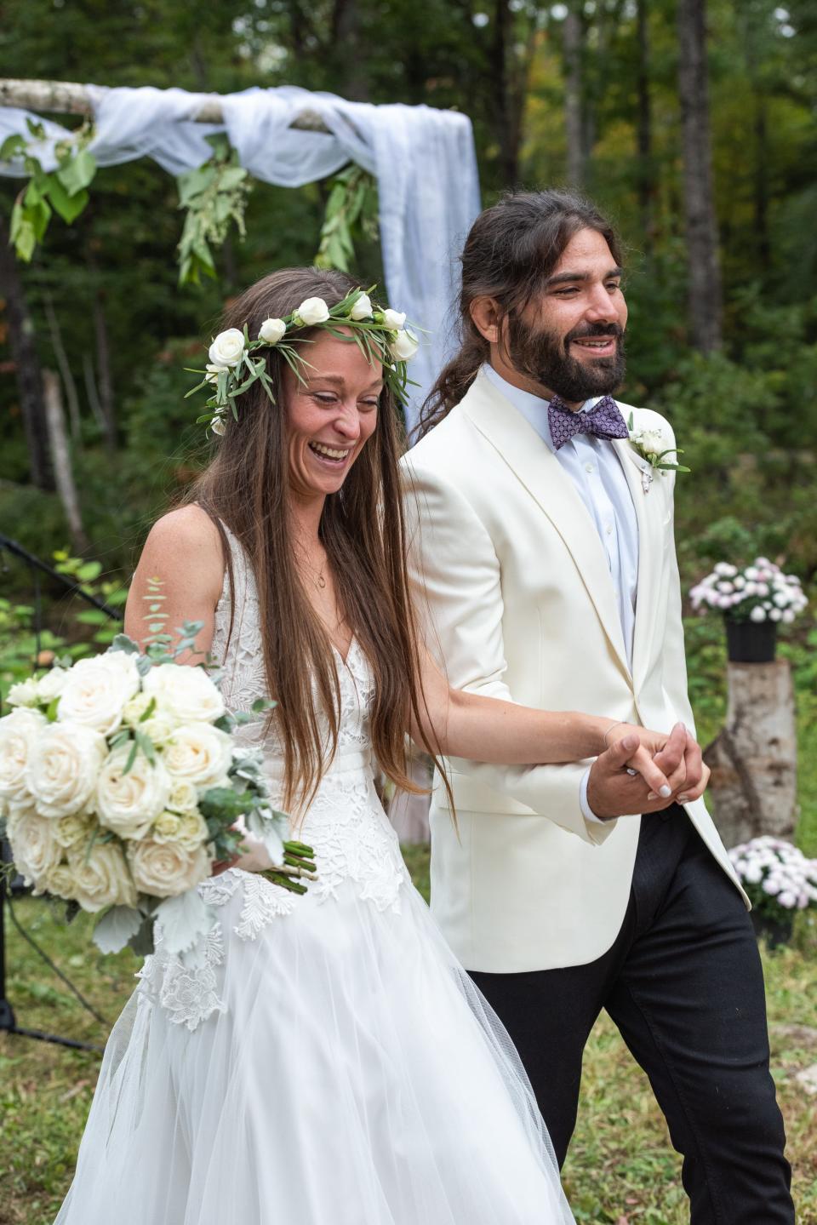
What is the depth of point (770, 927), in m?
4.76
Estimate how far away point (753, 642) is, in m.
5.24
